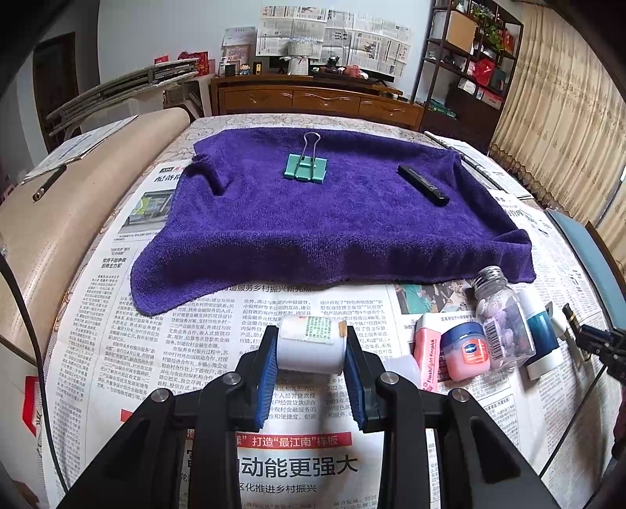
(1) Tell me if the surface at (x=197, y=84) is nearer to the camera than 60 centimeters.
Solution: No.
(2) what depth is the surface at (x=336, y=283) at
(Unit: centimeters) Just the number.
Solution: 16.8
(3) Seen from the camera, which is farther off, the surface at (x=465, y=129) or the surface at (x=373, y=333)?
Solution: surface at (x=465, y=129)
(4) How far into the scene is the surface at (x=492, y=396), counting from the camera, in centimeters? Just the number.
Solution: 11.8
